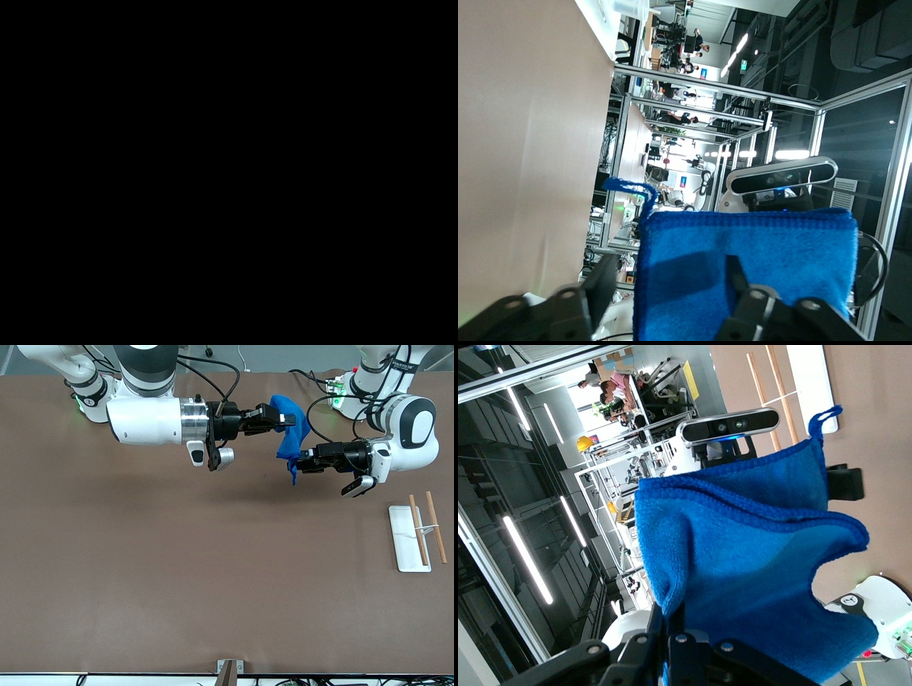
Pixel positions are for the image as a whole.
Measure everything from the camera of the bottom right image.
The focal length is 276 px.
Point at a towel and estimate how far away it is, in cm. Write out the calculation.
Pixel: (742, 558)
Edge pixels: (649, 583), (869, 535)
Span in pixels = √((869 - 649)² + (583 - 535)²) = 225 px
True span ≈ 13.4 cm
Depth = focal length · true span / span in pixels = 276 · 13.4 / 225 = 16.4 cm
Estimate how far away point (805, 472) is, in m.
0.167
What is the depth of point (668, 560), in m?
0.142
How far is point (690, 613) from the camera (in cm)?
15.6
